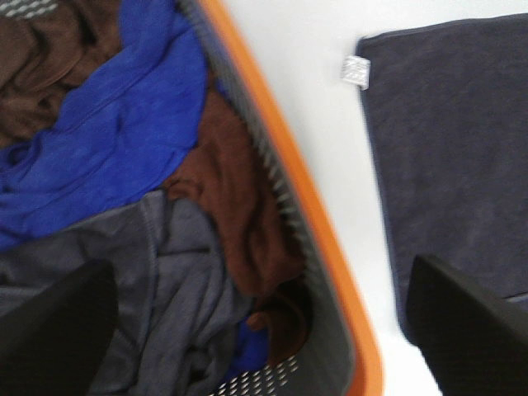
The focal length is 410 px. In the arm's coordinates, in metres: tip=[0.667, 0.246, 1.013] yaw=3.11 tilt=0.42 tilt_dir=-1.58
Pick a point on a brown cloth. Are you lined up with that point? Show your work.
Brown cloth: at (240, 214)
Going straight down, the gripper lands at: (259, 234)
Gap right in the picture ≈ -0.014 m
Gap up in the picture ≈ 0.015 m
Picture right, in the arm's axes = (cos(yaw), sin(yaw)) = (cos(3.11), sin(3.11)) = (-1.000, 0.032)
Picture up, in the arm's axes = (-sin(yaw), cos(yaw)) = (-0.032, -1.000)
Move = gap right · picture right + gap up · picture up = -0.014 · (-1.000, 0.032) + 0.015 · (-0.032, -1.000) = (0.014, -0.015) m
New position = tip + move = (0.667, 0.246) + (0.014, -0.015) = (0.681, 0.231) m
Distance to move = √(0.014² + (-0.015)²) = 0.021 m
Lined up (within 0.02 m)? 0.021 ≥ 0.02, so no
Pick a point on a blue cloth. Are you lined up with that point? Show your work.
Blue cloth: at (108, 140)
Going straight down, the gripper lands at: (259, 234)
Gap right in the picture ≈ -0.134 m
Gap up in the picture ≈ 0.078 m
Picture right, in the arm's axes = (cos(yaw), sin(yaw)) = (cos(3.11), sin(3.11)) = (-1.000, 0.032)
Picture up, in the arm's axes = (-sin(yaw), cos(yaw)) = (-0.032, -1.000)
Move = gap right · picture right + gap up · picture up = -0.134 · (-1.000, 0.032) + 0.078 · (-0.032, -1.000) = (0.132, -0.082) m
New position = tip + move = (0.667, 0.246) + (0.132, -0.082) = (0.799, 0.164) m
Distance to move = √(0.132² + (-0.082)²) = 0.155 m
Lined up (within 0.02 m)? 0.155 ≥ 0.02, so no
